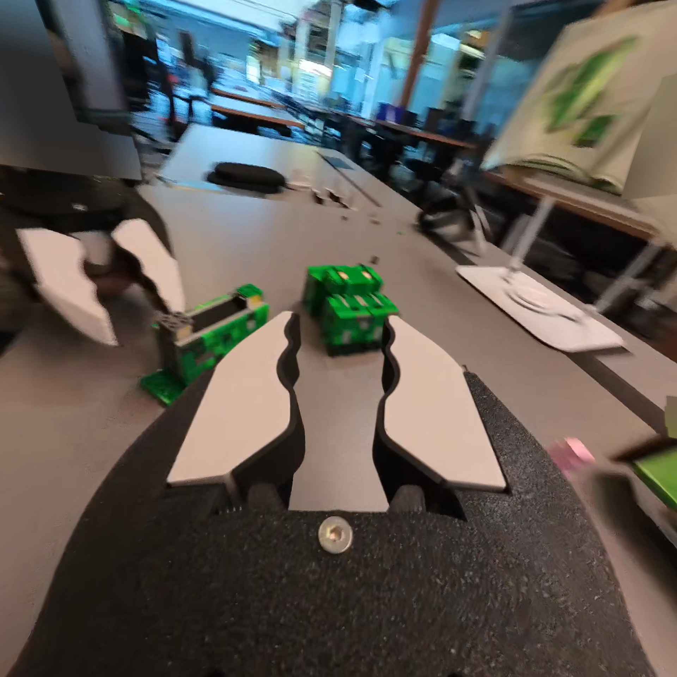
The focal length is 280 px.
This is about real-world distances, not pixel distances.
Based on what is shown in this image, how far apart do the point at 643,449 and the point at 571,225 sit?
71.69 inches

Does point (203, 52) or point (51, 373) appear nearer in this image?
point (51, 373)

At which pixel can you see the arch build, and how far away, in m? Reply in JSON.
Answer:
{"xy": [348, 311], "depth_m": 0.259}

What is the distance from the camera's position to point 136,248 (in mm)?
214

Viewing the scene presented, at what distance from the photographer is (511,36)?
419.1cm

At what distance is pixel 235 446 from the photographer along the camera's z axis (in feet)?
0.224

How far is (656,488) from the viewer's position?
0.188 meters

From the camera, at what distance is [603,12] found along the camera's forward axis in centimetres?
37.0

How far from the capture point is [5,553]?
13.3 cm

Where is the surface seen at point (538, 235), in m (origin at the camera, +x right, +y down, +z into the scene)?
(2.312, -1.194, 3.276)

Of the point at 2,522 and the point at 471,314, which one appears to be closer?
the point at 2,522

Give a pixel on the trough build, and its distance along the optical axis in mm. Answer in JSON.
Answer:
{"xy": [216, 329], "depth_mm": 205}

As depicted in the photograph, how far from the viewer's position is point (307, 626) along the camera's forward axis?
0.040 metres

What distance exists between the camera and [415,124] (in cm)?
406.5

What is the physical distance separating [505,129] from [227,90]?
3.795 metres

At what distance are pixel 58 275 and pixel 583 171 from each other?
52.8 centimetres

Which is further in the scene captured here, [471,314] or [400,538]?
[471,314]

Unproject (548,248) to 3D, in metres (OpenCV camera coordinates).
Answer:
(2.351, -1.011, 3.174)
